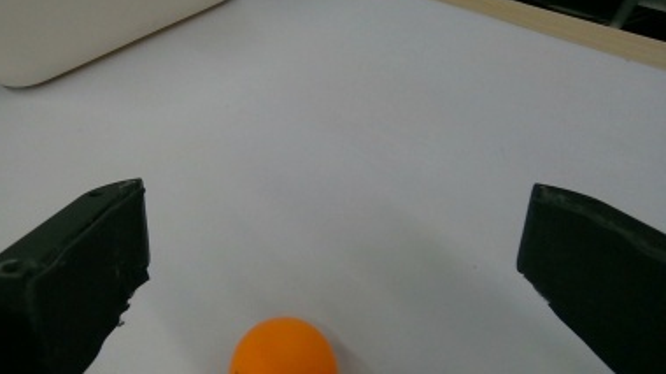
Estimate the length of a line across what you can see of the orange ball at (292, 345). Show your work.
Real span ≈ 3.3 cm
Endpoints: (237, 345), (330, 345)
Span in the image = 330 - 237 = 93 px
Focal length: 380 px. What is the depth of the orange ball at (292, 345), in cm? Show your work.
Depth = focal length × real span / span in the image = 380 × 3.3 / 93 = 13.5 cm
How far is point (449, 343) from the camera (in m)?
0.160
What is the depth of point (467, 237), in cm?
19.3
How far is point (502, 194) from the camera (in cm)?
20.9
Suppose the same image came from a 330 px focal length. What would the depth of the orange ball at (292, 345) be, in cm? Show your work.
Depth = focal length × real span / span in the image = 330 × 3.3 / 93 = 11.7 cm
